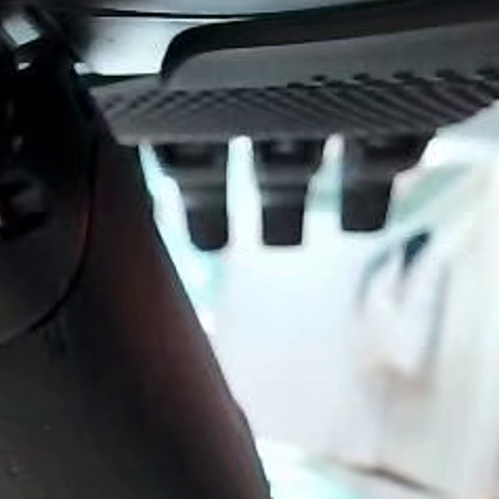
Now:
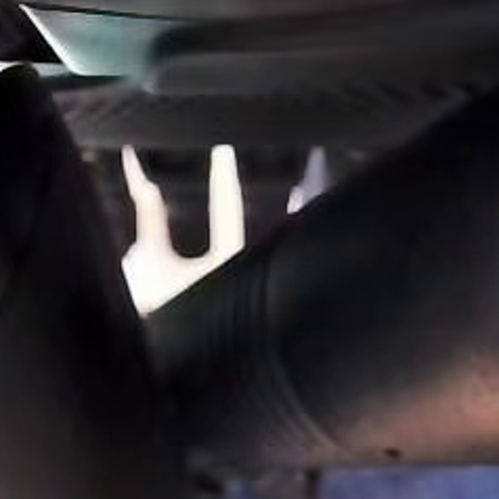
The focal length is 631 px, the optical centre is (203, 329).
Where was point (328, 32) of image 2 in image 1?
on the gripper
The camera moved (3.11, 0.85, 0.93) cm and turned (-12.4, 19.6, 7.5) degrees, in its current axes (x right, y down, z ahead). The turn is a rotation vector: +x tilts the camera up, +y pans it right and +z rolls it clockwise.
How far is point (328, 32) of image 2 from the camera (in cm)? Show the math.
In image 1: it moves with the camera, so can't triangulate
Depth ≈ 5.4 cm
